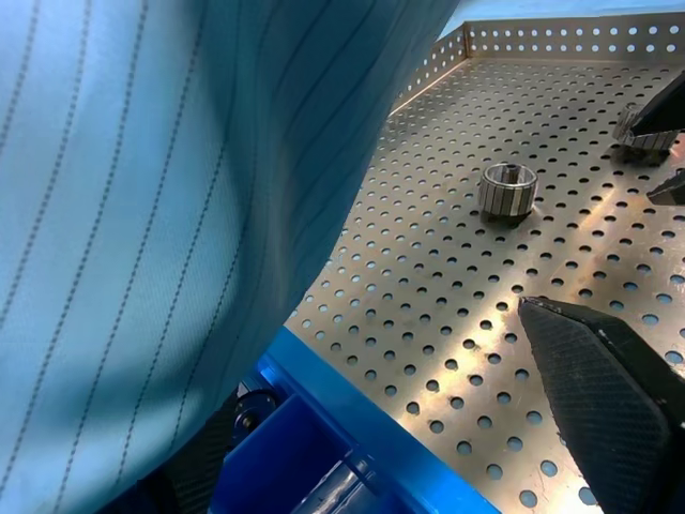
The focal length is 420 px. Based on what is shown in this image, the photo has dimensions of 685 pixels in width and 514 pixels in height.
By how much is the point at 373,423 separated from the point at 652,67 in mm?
485

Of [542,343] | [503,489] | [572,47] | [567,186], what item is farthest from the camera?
[572,47]

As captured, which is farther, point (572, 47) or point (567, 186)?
point (572, 47)

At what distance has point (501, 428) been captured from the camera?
203 mm

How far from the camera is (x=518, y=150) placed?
1.236 feet

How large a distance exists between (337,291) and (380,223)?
7.9cm

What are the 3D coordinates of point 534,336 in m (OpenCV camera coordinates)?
(0.045, 0.018, 0.097)

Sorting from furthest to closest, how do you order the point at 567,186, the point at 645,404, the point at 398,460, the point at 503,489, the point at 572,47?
1. the point at 572,47
2. the point at 567,186
3. the point at 503,489
4. the point at 398,460
5. the point at 645,404

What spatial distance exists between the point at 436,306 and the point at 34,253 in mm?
246

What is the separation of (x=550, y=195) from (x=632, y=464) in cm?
29.3

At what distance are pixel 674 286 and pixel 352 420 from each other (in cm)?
20.6

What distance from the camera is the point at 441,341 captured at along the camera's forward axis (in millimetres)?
252

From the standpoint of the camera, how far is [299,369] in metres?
0.174

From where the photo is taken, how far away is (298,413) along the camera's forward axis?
0.185 metres

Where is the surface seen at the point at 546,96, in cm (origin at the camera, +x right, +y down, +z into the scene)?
(21.6, -17.1, 43.6)

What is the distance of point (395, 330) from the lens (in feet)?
0.876

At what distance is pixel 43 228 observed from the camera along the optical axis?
0.048 meters

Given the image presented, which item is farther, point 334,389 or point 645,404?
point 334,389

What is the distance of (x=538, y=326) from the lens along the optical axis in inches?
3.72

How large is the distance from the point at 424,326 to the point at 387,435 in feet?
0.400

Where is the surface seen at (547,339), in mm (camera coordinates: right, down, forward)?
(45, 18, 91)

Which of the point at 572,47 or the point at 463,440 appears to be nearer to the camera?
the point at 463,440

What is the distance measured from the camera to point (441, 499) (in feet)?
0.424
